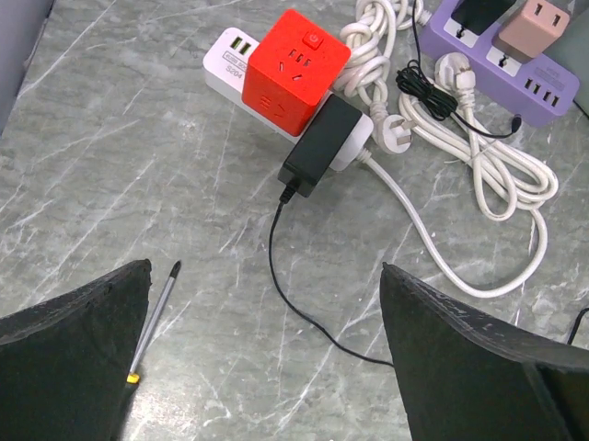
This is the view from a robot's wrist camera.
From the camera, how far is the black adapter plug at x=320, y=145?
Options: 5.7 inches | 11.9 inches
11.9 inches

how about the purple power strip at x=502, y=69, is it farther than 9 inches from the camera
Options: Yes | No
Yes

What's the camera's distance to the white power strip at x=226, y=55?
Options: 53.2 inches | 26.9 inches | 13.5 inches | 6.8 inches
13.5 inches

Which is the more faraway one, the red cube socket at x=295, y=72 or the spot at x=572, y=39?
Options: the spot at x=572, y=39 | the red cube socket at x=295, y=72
the spot at x=572, y=39

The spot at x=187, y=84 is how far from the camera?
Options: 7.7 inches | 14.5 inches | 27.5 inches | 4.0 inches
14.5 inches

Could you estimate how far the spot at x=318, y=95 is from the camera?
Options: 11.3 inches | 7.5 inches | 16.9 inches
11.3 inches

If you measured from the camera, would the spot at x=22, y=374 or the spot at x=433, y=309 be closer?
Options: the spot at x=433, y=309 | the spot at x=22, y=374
the spot at x=22, y=374

